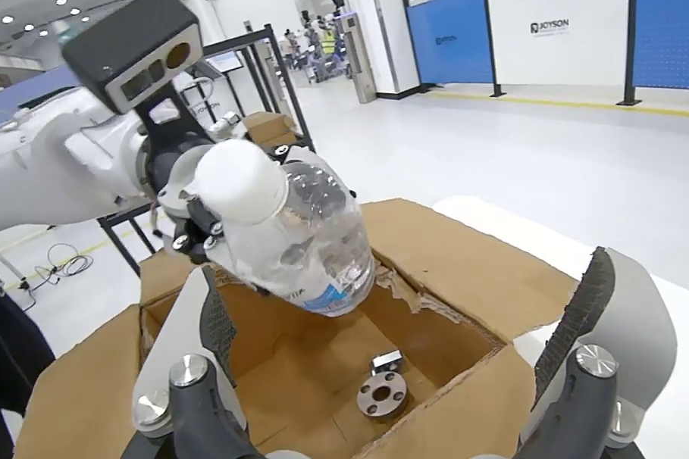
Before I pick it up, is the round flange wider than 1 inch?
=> Yes.
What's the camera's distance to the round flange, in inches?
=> Around 15.8 inches.
